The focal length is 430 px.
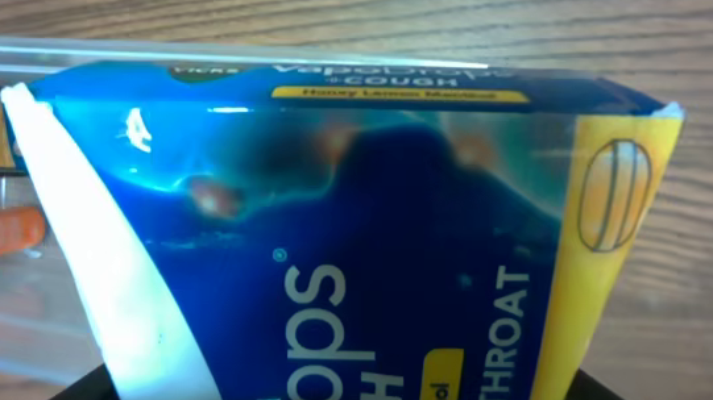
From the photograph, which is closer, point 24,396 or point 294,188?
point 294,188

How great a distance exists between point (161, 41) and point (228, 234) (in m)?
0.25

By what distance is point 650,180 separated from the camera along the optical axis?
0.177ft

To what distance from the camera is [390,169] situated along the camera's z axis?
2.05 inches

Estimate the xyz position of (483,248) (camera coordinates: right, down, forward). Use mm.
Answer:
(16, 6, 55)

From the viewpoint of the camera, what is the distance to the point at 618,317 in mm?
236

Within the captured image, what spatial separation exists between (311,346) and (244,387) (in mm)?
12

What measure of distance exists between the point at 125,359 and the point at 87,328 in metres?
0.26

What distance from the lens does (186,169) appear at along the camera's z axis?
2.05 inches

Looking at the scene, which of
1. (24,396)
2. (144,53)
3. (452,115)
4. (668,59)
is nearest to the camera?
(452,115)

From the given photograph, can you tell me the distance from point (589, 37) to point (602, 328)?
0.511ft

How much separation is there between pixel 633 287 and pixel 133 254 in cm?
25.4

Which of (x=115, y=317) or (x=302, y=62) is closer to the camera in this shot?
(x=115, y=317)

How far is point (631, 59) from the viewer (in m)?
0.23

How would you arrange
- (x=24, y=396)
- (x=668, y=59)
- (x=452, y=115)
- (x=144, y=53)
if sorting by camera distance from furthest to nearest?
(x=24, y=396) → (x=144, y=53) → (x=668, y=59) → (x=452, y=115)

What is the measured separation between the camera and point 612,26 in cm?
22.5

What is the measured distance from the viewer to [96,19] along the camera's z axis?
0.842 ft

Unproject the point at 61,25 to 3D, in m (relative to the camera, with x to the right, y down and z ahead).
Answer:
(-0.189, -0.112, 0.260)

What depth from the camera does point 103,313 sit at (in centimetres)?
5.9

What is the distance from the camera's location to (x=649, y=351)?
0.24 meters

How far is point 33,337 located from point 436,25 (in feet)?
1.07

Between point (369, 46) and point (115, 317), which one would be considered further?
point (369, 46)

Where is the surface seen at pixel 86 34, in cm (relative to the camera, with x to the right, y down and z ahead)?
(-17.1, -10.5, 25.8)
